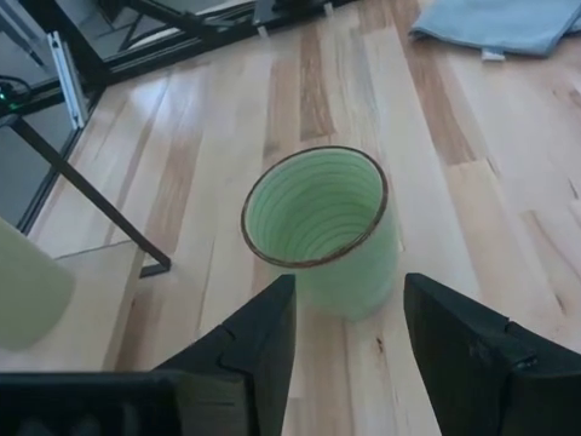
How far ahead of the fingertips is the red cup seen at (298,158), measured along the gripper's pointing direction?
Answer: I don't see any red cup in this image.
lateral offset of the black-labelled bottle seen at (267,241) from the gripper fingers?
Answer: No black-labelled bottle in view, so I can't say.
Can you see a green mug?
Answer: yes
